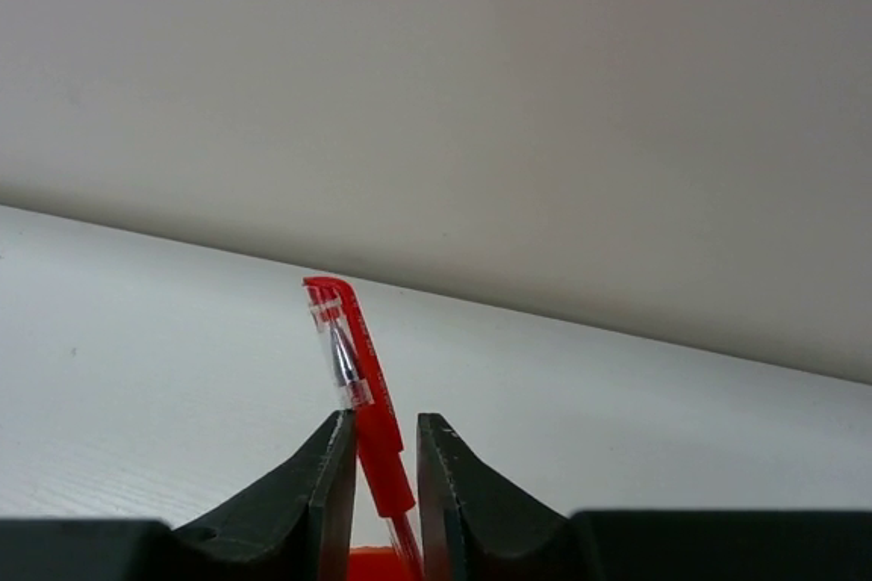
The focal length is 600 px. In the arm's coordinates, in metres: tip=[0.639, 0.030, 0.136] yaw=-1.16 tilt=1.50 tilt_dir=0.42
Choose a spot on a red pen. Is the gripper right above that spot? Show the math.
Red pen: pixel (377, 425)
Spot straight below the gripper: (393, 571)
Offset right in the picture ≈ 0.000 m
Offset up in the picture ≈ -0.009 m (as if seen from straight overhead; perspective puts the point's pixel above the landing spot)
Picture right, in the arm's axes = (cos(yaw), sin(yaw)) = (cos(-1.16), sin(-1.16)) = (0.399, -0.917)
Picture up, in the arm's axes = (-sin(yaw), cos(yaw)) = (0.917, 0.399)
Move = offset right · picture right + offset up · picture up = 0.000 · (0.399, -0.917) + (-0.009) · (0.917, 0.399) = (-0.008, -0.004) m
Goal = tip + move = (0.639, 0.030) + (-0.008, -0.004) = (0.631, 0.026) m
Distance to move = √((-0.008)² + (-0.004)²) = 0.009 m
Lined up (within 0.02 m)? 0.009 < 0.02, so yes
